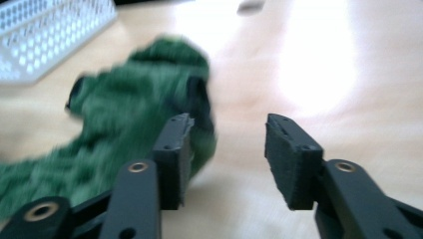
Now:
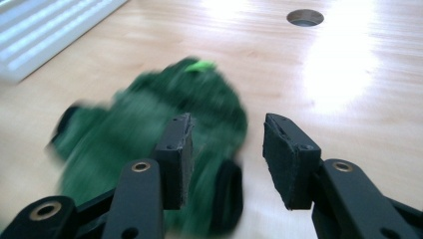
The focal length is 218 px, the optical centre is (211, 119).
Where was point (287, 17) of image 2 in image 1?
[238, 10]
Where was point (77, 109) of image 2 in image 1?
[84, 78]
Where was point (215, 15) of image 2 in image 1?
[185, 18]
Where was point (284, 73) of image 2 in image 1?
[238, 41]
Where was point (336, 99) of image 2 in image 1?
[274, 48]
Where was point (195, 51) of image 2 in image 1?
hidden
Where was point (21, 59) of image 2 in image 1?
[36, 63]
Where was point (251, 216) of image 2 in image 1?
[218, 116]
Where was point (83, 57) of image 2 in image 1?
[84, 59]
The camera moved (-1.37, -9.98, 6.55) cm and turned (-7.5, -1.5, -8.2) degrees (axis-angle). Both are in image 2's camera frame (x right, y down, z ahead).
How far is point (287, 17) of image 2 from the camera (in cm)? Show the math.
In image 1: (238, 10)
Lens distortion: small
With the camera's turn undone = (238, 10) rotated by (7.5, 1.5, 8.2) degrees = (265, -23)
Disparity in y = -23 - 17 = -40 px
Pixels from centre = -23 - 119 = -142 px
Depth = (focal length * move down - pixels from centre * move ahead) / disparity = (218 * (-9.98) - (-142) * 6.55) / (-40) = (-2175.64 - (-930.1)) / (-40) = -1245.54 / (-40) = 31.1 cm
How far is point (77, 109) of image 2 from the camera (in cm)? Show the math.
In image 1: (84, 78)
Lens distortion: small
With the camera's turn undone = (84, 78) rotated by (7.5, 1.5, 8.2) degrees = (96, 30)
Disparity in y = 30 - 109 = -79 px
Pixels from centre = 30 - 119 = -89 px
Depth = (focal length * move down - pixels from centre * move ahead) / disparity = (218 * (-9.98) - (-89) * 6.55) / (-79) = (-2175.64 - (-582.95)) / (-79) = -1592.69 / (-79) = 20.2 cm
